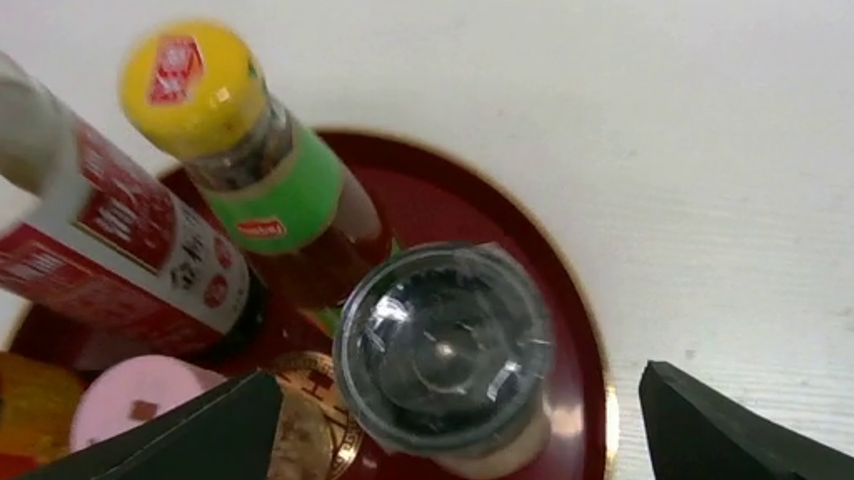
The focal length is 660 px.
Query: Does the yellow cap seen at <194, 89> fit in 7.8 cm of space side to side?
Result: Yes.
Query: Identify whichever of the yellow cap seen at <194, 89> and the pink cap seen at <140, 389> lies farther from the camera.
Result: pink cap
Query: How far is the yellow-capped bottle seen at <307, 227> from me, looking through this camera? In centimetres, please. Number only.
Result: 20.1
